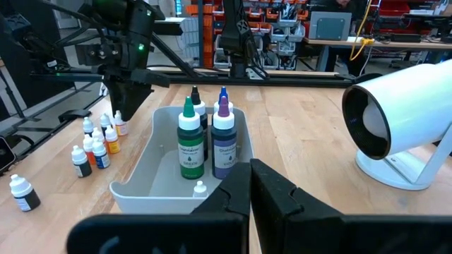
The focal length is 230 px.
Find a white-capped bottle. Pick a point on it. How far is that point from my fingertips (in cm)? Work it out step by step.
Where the fingertips would meet: at (249, 166), depth ≈ 10.9 cm
White-capped bottle: at (22, 190), depth ≈ 26.5 cm
Ahead = object depth - fingertip depth = 26.5 - 10.9 = 15.6 cm
Right of the fingertips ≈ -25.0 cm
Down from the fingertips ≈ 5.5 cm
Distance = √(ahead² + right² + down²) = √(15.6² + (-25.0)² + 5.5²) = 30.0 cm
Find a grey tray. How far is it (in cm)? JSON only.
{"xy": [150, 200], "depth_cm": 19.5}
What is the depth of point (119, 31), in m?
0.38
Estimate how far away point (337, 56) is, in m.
2.43
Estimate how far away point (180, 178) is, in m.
0.33
